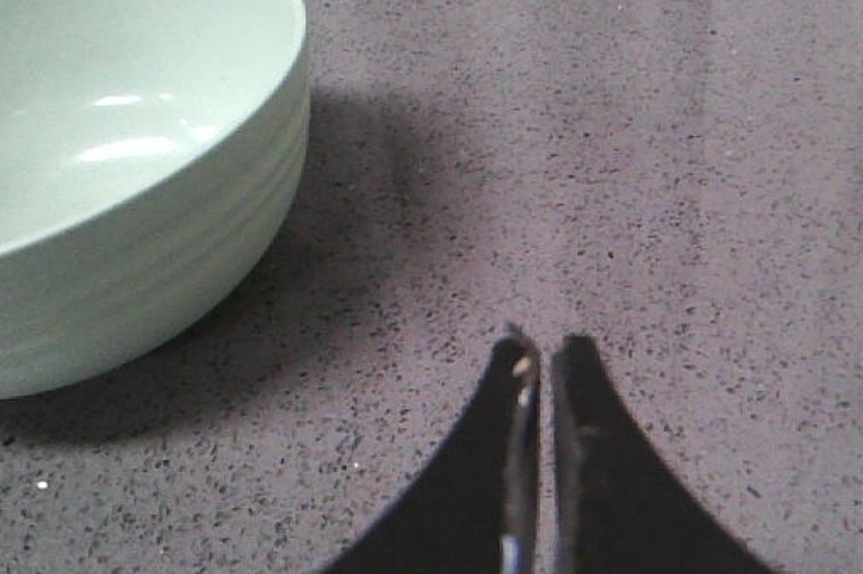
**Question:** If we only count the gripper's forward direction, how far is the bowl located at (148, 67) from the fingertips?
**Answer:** 25.3 centimeters

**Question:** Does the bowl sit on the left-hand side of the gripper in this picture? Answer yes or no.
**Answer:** yes

